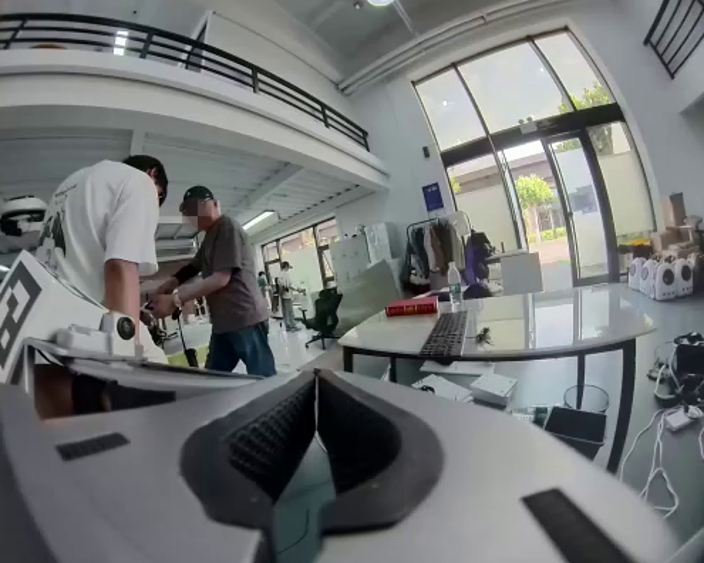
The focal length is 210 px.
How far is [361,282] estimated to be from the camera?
3947 mm

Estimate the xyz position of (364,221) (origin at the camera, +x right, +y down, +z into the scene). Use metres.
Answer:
(0.281, -1.240, 4.346)

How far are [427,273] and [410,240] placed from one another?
2.113ft

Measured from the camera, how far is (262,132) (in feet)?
5.599

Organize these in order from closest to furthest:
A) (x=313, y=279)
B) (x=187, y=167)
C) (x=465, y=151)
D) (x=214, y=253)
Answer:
(x=214, y=253)
(x=187, y=167)
(x=465, y=151)
(x=313, y=279)

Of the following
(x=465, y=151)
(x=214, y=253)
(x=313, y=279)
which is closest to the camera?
(x=214, y=253)

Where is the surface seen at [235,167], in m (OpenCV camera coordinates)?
(-1.556, -1.568, 2.409)

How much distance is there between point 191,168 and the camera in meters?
2.050

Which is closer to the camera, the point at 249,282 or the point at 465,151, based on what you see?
the point at 249,282

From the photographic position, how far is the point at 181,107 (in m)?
1.035

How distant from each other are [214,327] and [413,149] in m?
4.191

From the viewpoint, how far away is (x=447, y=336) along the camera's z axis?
2.421ft

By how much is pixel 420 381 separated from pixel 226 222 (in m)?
1.737

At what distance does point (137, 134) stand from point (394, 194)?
3.924 metres

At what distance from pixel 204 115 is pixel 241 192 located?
6.717 ft

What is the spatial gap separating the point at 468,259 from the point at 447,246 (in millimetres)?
372

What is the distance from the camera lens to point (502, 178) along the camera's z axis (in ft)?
10.351

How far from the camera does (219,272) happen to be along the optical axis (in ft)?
3.193

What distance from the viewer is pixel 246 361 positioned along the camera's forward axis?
1017 mm

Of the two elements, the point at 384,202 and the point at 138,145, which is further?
the point at 384,202

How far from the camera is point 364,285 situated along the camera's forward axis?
12.846 feet

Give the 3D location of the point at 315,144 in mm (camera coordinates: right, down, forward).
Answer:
(-415, -1705, 2335)

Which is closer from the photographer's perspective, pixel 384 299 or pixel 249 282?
pixel 249 282
